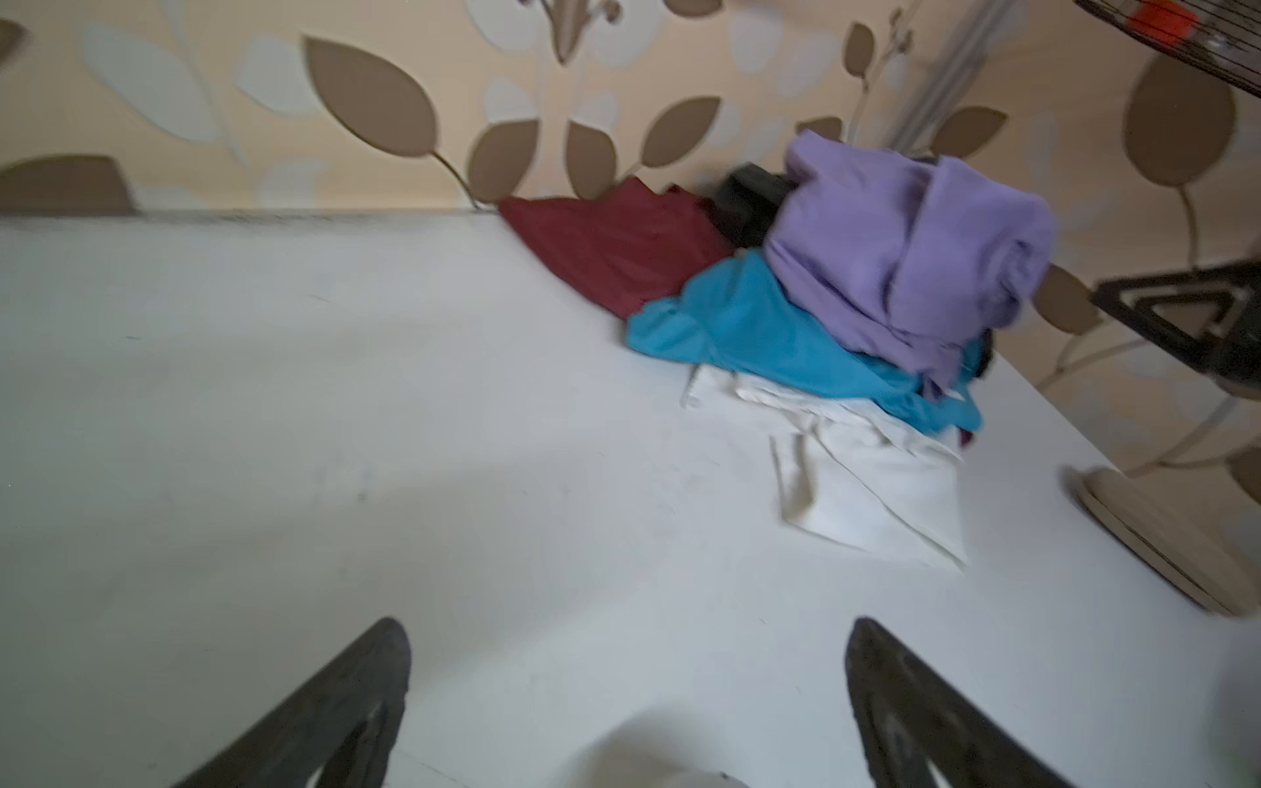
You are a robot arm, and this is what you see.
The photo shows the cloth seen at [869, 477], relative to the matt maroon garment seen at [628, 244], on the right.
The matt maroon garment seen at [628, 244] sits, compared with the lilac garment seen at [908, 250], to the left in the photo.
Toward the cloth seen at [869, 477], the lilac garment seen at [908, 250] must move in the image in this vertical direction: down.
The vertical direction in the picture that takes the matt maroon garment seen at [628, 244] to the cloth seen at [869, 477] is down.
